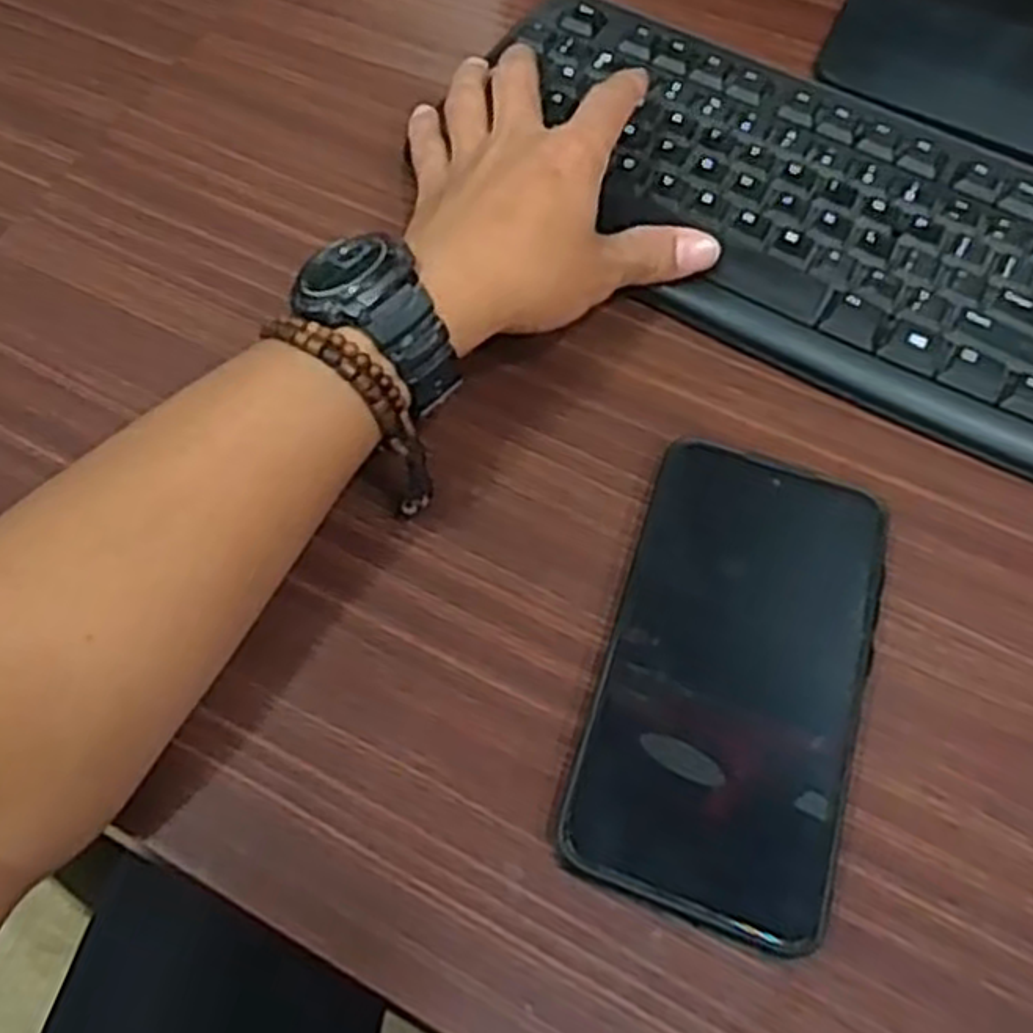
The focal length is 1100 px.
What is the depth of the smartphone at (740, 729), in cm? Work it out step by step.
Edges: (803, 471), (674, 914)
True size across the line of sight ≈ 15.5 cm
Size in the image = √((803 - 674)² + (914 - 471)²) = 461 px
Distance = focal length × true size / size in the image = 1100 × 15.5 / 461 = 37.0 cm
